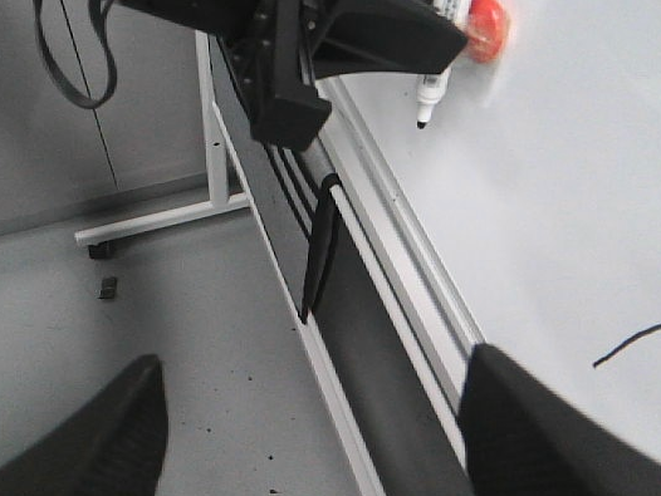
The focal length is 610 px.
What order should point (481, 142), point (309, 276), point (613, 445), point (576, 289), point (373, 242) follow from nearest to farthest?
1. point (613, 445)
2. point (576, 289)
3. point (481, 142)
4. point (373, 242)
5. point (309, 276)

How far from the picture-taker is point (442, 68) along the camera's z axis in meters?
0.256

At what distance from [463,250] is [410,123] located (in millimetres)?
81

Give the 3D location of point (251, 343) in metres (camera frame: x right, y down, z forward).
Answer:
(-0.150, 0.181, 1.175)

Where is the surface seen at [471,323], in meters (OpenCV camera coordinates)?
(0.080, 0.042, 0.350)

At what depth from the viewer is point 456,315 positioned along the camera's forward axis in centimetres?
35.5

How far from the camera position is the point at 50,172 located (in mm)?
1072

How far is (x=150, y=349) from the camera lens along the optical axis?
1.146 m

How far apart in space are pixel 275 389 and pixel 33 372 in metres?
0.429

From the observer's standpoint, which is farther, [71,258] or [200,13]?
[71,258]

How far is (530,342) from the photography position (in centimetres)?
32.6

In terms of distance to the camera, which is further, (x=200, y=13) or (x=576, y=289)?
(x=576, y=289)

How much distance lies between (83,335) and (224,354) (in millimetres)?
261

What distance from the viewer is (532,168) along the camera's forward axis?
0.285m

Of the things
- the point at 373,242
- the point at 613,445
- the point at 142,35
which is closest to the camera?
the point at 613,445

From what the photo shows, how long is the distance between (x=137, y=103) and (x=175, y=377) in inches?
19.27

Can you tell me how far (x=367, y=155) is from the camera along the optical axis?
0.421 metres

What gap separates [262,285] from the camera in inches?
48.75

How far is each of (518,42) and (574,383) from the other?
162 millimetres

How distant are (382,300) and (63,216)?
2.988 feet

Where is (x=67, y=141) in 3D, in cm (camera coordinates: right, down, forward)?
(-43.8, -17.8, 101.8)

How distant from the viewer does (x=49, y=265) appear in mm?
1207
